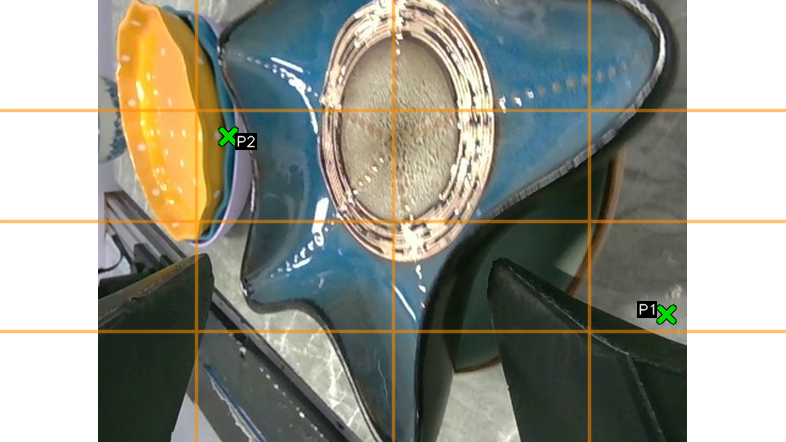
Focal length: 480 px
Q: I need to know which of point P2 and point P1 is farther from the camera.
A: point P2
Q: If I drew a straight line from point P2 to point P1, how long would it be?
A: roughly 0.28m
